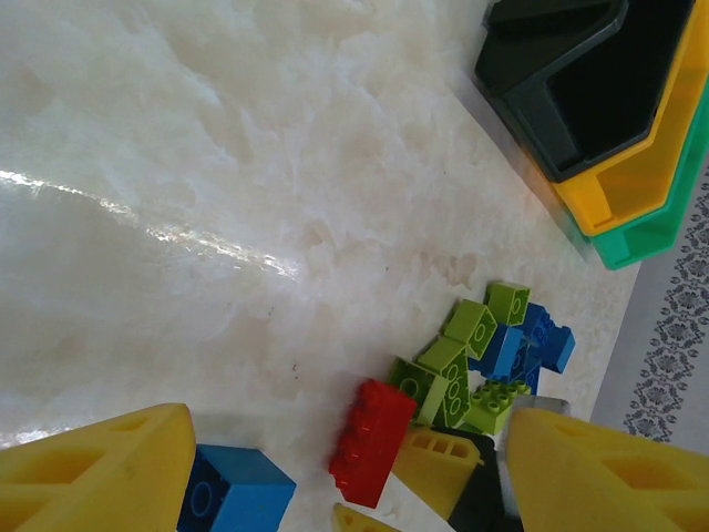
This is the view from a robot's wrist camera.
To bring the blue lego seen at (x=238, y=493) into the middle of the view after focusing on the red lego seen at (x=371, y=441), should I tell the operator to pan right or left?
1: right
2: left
2
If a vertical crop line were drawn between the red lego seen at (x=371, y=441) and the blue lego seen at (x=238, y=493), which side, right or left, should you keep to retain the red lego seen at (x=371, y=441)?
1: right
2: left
1
